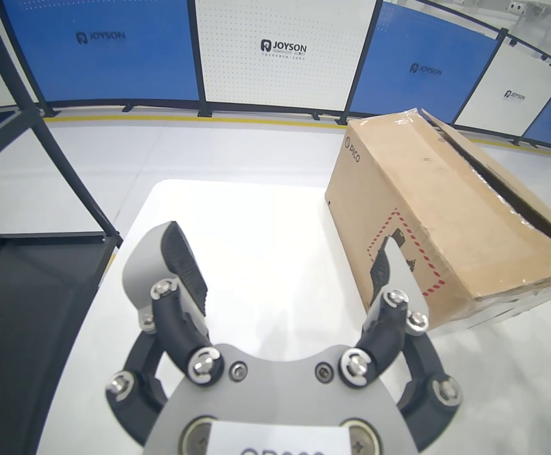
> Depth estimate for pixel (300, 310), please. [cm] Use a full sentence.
Pixel (300, 310) is at a depth of 29.1cm.
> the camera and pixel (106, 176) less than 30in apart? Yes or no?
No.
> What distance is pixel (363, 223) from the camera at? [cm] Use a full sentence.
From the lens, pixel (363, 223) is about 30.0cm away.
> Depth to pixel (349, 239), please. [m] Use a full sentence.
The camera sees pixel (349, 239) at a depth of 0.346m.
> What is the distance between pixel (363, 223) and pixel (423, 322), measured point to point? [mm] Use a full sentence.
The straight-line distance between pixel (363, 223) and pixel (423, 322) is 235mm.
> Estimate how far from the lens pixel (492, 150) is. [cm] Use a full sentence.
Looking through the camera, pixel (492, 150) is about 233.8cm away.
